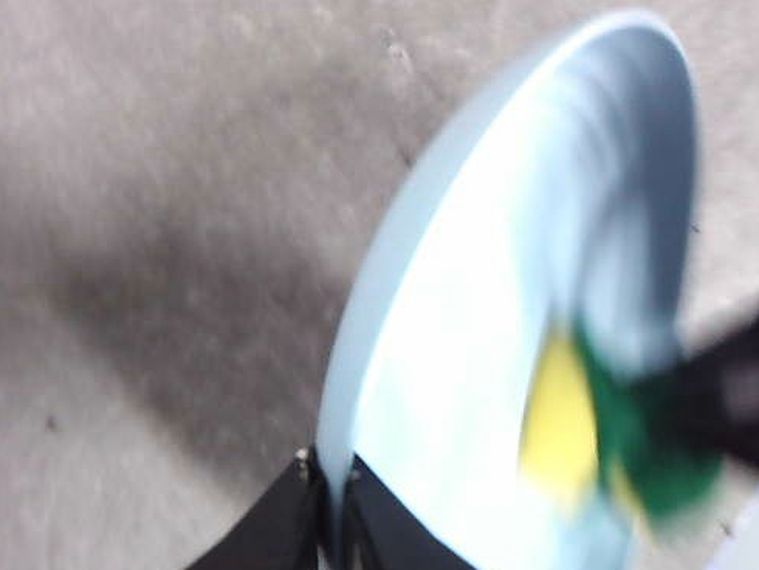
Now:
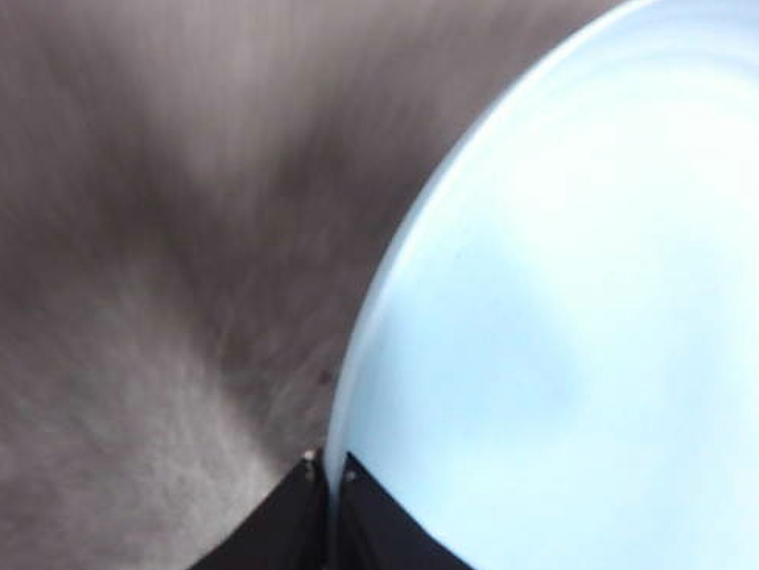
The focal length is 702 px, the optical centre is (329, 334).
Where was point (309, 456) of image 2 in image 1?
on the gripper
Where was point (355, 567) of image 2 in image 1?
on the gripper
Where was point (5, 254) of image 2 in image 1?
out of view
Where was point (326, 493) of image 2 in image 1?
on the gripper
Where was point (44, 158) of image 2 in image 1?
out of view
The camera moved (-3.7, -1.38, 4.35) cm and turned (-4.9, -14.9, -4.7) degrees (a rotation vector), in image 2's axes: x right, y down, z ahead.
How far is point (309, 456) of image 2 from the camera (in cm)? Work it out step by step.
In image 1: it moves with the camera, so can't triangulate
Depth by eye ≈ 13.0 cm
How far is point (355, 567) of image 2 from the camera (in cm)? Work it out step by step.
In image 1: it moves with the camera, so can't triangulate
Depth by eye ≈ 9.9 cm
